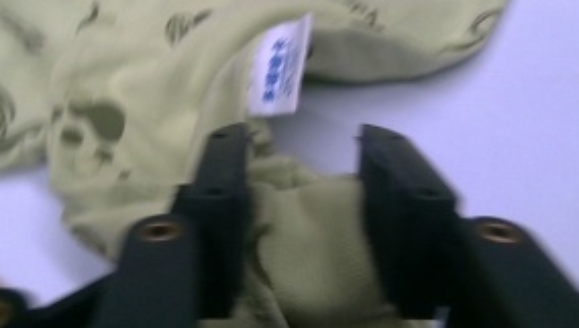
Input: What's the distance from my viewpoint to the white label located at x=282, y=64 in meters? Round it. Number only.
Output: 0.14
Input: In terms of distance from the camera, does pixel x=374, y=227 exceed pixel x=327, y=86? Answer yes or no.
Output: No.
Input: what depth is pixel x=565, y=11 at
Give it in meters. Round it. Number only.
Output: 0.20
